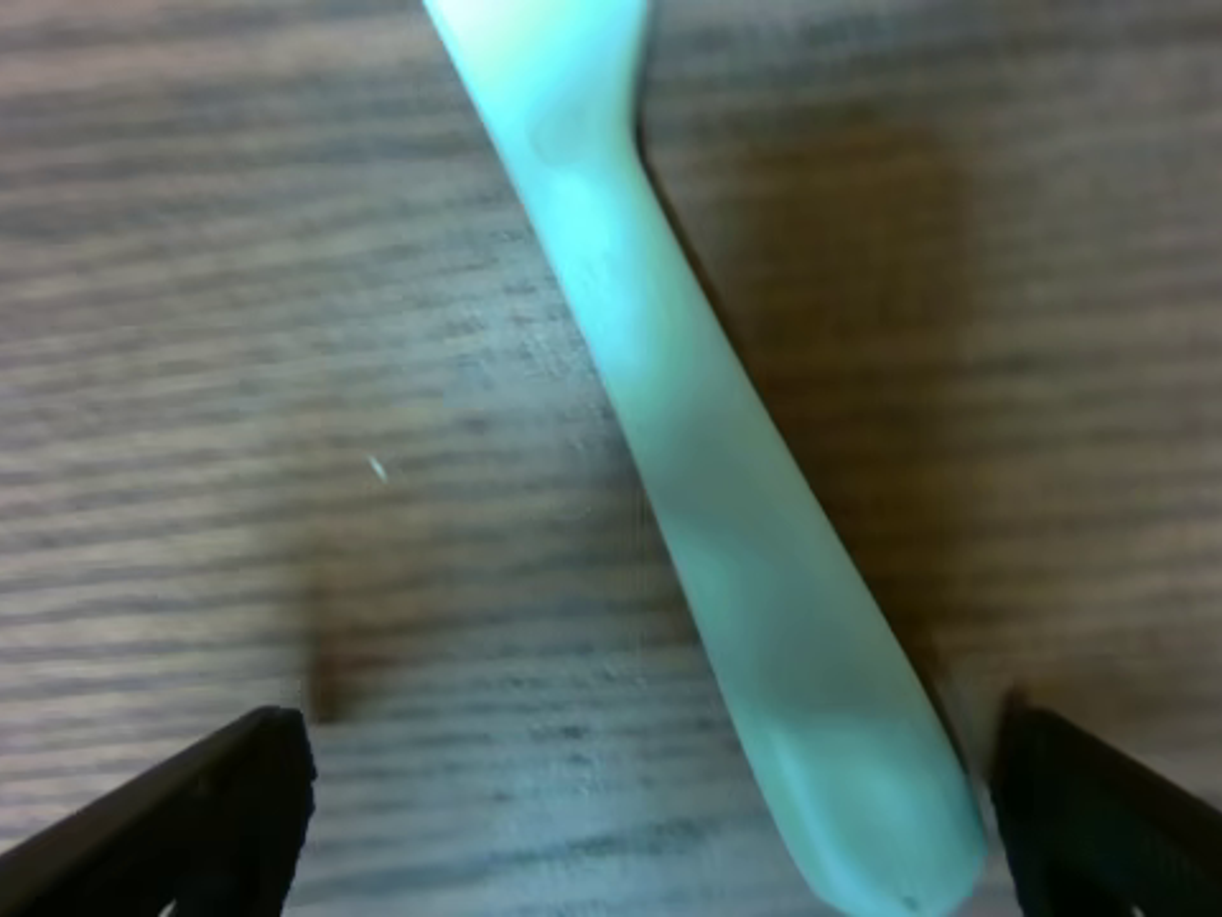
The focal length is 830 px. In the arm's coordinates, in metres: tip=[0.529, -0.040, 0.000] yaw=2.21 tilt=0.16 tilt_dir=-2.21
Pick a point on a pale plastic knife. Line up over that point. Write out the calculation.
Pale plastic knife: pixel (864, 785)
Spot straight below the gripper: (640, 730)
Error right in the image ≈ 0.026 m
Error up in the image ≈ -0.003 m
Image right, in the arm's axes = (cos(yaw), sin(yaw)) = (cos(2.21), sin(2.21)) = (-0.597, 0.803)
Image up, in the arm's axes = (-sin(yaw), cos(yaw)) = (-0.803, -0.597)
Move = error right × image right + error up × image up = 0.026 × (-0.597, 0.803) + (-0.003) × (-0.803, -0.597) = (-0.013, 0.023) m
Goal = tip + move = (0.529, -0.040) + (-0.013, 0.023) = (0.516, -0.017) m
Distance to move = √((-0.013)² + 0.023²) = 0.026 m
Lined up before the move (within 0.02 m)? 0.026 ≥ 0.02, so no
